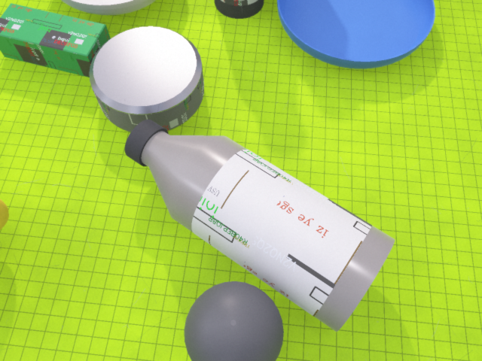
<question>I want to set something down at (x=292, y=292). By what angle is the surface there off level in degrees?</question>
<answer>around 77°</answer>
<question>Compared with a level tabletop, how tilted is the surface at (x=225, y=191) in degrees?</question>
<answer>around 19°</answer>
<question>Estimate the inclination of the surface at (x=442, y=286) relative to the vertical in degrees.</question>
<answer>around 90°</answer>
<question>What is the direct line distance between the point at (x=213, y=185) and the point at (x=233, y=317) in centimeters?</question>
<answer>around 7.5 centimetres</answer>
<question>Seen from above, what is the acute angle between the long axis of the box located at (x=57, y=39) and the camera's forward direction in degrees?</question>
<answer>around 74°</answer>
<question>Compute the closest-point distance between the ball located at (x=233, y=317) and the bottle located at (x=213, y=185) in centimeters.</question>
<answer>around 0.6 centimetres</answer>
